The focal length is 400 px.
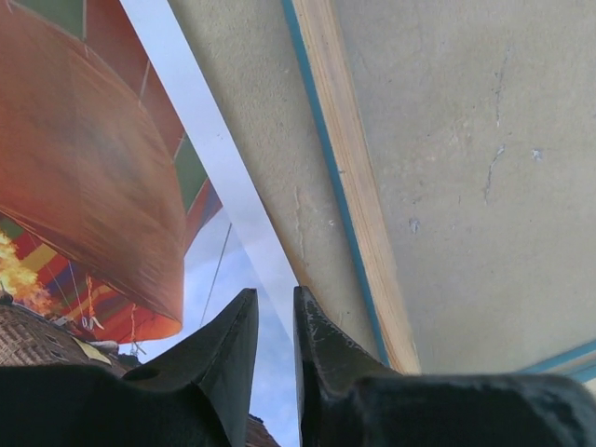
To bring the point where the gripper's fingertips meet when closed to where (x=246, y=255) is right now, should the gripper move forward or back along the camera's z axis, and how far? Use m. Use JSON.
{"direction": "forward", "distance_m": 0.038}

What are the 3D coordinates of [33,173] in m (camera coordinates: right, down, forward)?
(-0.106, -0.020, 0.159)

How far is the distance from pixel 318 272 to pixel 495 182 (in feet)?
0.332

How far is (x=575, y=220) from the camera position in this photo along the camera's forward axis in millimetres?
221

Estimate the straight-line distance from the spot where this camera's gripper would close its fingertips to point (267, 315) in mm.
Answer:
57

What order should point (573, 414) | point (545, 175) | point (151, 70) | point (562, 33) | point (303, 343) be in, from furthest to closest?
1. point (545, 175)
2. point (562, 33)
3. point (151, 70)
4. point (303, 343)
5. point (573, 414)

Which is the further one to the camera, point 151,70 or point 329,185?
point 329,185

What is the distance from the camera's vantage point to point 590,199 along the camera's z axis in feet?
0.716

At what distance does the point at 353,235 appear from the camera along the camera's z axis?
198 mm

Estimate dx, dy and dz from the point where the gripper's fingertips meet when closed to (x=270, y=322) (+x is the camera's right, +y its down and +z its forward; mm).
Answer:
(-6, 24, 55)

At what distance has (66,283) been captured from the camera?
176mm

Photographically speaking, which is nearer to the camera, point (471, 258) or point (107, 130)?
point (107, 130)

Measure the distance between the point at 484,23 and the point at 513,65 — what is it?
25 mm

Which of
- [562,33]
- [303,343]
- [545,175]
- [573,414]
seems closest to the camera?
[573,414]

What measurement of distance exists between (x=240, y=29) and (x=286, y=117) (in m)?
0.039

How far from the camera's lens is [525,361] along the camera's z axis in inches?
10.05

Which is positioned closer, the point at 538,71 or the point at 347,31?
the point at 347,31

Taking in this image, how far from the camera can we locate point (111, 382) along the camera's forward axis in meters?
0.036

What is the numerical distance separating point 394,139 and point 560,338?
18.1 cm

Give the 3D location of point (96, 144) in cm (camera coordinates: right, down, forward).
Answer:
(-8.1, -3.2, 16.1)

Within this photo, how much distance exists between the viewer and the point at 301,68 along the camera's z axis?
166 millimetres

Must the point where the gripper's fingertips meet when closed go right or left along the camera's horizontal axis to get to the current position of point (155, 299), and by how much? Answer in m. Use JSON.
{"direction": "left", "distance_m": 0.059}

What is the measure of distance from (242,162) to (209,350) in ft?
0.336

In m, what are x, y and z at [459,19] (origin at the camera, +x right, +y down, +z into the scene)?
(0.069, -0.087, 0.171)

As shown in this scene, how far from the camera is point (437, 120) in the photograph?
0.186 m

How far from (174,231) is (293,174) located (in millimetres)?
59

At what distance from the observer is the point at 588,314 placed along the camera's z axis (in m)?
0.250
